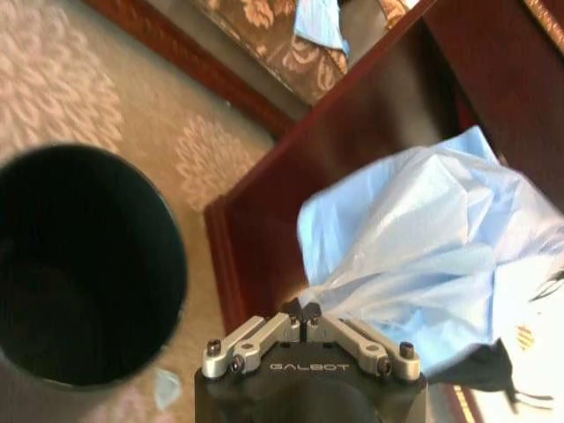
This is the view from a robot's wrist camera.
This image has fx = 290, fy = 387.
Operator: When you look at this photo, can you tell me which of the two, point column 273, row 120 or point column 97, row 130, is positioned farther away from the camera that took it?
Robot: point column 273, row 120
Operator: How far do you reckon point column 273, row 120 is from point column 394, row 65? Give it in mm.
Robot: 682 millimeters
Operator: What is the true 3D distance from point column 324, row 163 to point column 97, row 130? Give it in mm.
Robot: 537 millimeters
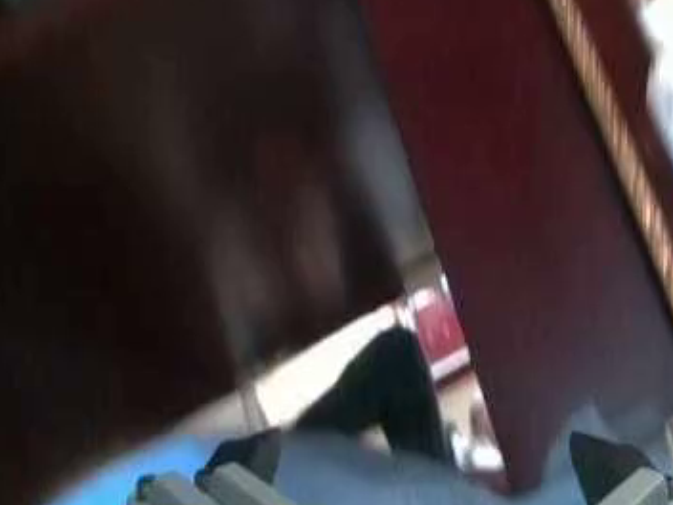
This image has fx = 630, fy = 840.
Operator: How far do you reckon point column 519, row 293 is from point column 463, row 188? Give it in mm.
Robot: 64 millimeters
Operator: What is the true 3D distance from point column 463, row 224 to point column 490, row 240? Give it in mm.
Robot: 19 millimeters
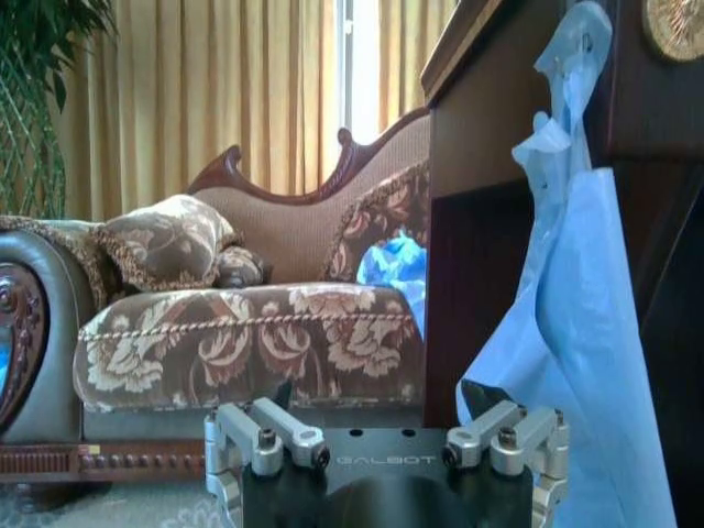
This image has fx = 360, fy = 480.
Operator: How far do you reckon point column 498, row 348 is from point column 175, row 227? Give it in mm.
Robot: 1140 millimeters
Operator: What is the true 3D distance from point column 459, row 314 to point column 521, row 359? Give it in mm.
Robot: 336 millimeters
